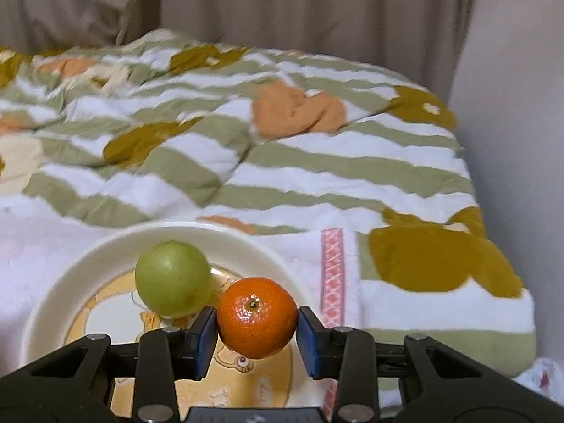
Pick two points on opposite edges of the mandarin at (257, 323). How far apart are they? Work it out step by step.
Real size ~ 3.4 cm
Edges: (257, 277), (257, 359)
Size in pixels = 359 - 277 = 82 px
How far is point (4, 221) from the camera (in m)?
0.32
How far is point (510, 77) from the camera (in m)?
0.62
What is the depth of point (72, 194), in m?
0.61
